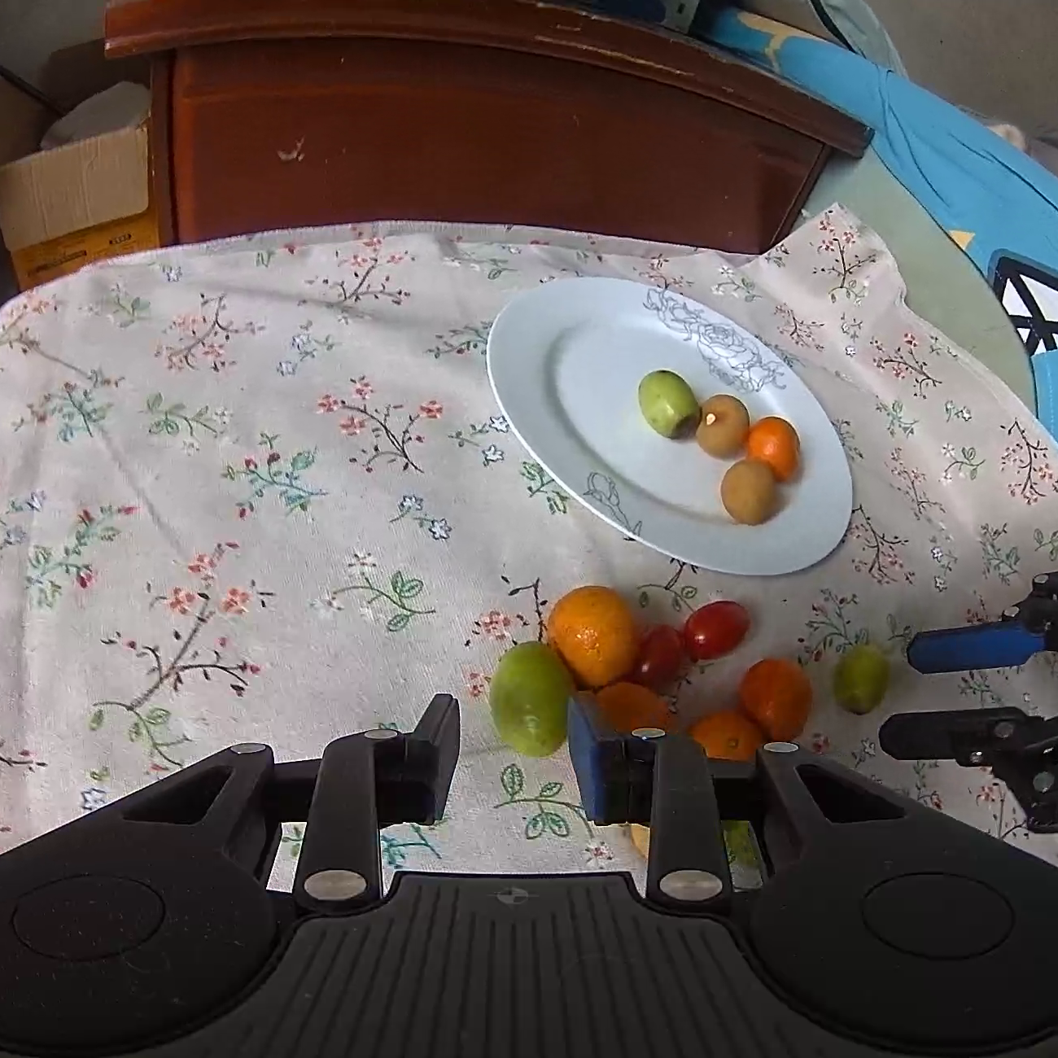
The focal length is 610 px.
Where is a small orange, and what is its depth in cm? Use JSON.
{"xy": [773, 442], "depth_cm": 26.4}
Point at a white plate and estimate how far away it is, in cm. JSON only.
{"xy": [570, 351], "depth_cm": 29.8}
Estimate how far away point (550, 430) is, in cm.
25.5
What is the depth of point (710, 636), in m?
0.217
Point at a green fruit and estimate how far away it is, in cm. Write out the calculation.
Position in the image: (534, 684)
Opposite edges: (521, 753), (539, 643)
Apparent size = √((539 − 521)² + (753 − 643)²) = 111 px
True size ≈ 3.5 cm
Distance from the camera = focal length × true size / apparent size = 610 × 3.5 / 111 = 19.2 cm
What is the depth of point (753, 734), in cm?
18.5
